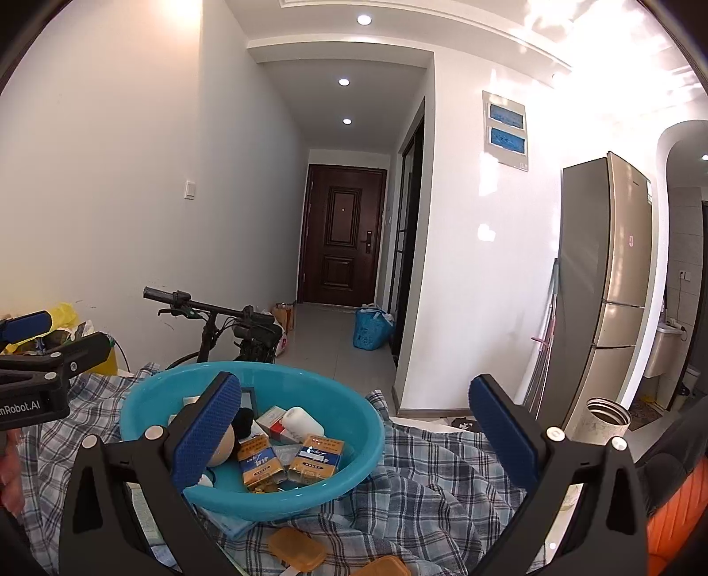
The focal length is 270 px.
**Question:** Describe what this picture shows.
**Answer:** A robot gripper faces a blue basin of assorted items on a plaid cloth, with a bicycle, a hallway leading to a dark door, and a tall refrigerator behind.

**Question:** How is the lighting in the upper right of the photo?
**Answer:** It is very bright, with glare washing out part of the ceiling and wall.

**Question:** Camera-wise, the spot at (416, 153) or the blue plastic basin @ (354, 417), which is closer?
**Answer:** The blue plastic basin @ (354, 417).

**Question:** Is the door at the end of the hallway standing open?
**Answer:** No, it's closed.

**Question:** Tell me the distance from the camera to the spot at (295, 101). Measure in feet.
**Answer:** About 7.3 ft.

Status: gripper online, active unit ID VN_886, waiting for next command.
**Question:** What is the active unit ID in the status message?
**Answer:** The active unit ID is VN_886.

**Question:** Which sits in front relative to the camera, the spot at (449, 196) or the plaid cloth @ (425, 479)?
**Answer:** The plaid cloth @ (425, 479).

